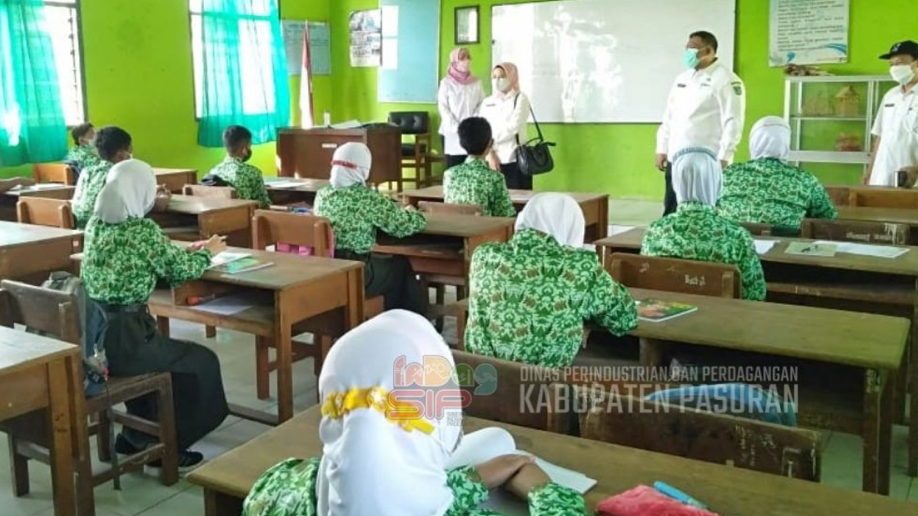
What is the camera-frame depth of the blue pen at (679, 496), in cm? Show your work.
Opposite edges: (653, 482), (708, 509)
Real span across the line of sight ~ 9.7 cm
Span in the image = sqrt((708 - 653)**2 + (509 - 482)**2) = 61 px
Focal length ~ 880 px
Depth = focal length * real span / span in the image = 880 * 9.7 / 61 = 139.9 cm
